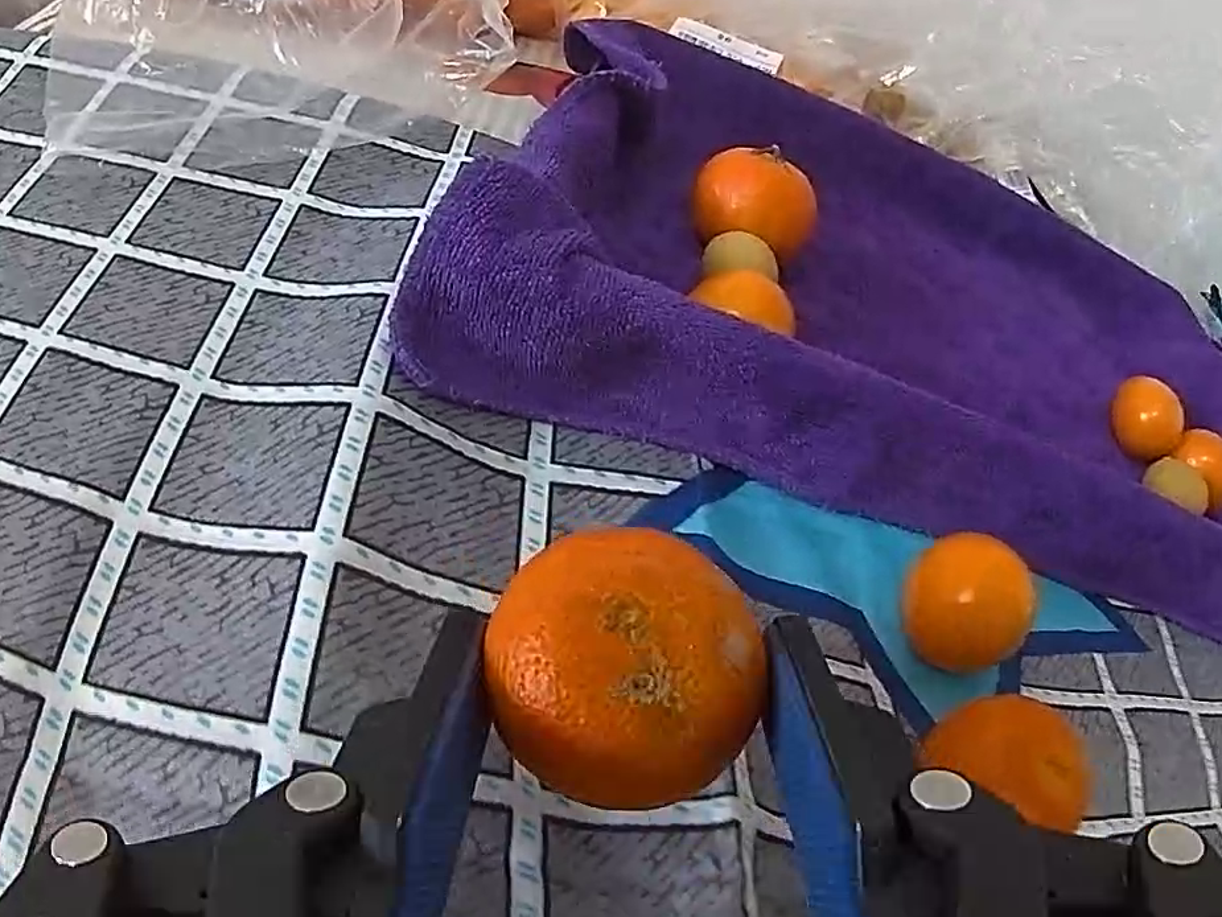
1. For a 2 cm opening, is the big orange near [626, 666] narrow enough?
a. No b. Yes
a. No
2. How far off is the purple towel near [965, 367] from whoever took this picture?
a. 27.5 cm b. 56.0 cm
a. 27.5 cm
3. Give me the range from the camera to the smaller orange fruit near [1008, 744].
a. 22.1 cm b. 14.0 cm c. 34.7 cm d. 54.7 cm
b. 14.0 cm
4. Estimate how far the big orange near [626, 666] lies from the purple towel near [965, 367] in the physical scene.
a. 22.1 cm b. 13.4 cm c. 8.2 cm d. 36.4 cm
a. 22.1 cm
